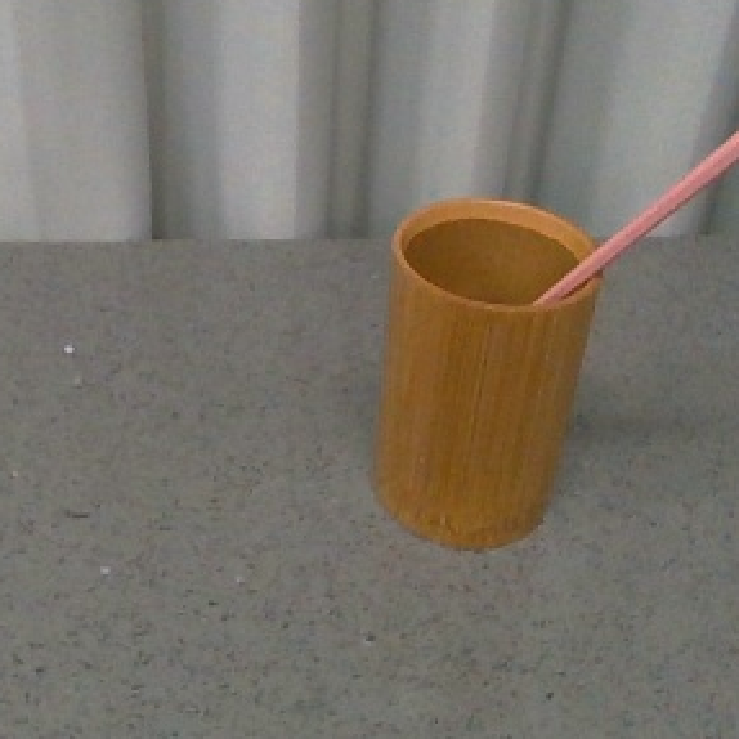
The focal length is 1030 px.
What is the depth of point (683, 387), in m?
0.53
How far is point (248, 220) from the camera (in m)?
0.66
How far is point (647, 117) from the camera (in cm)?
63.1
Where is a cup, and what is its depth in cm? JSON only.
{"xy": [477, 364], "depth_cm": 38.7}
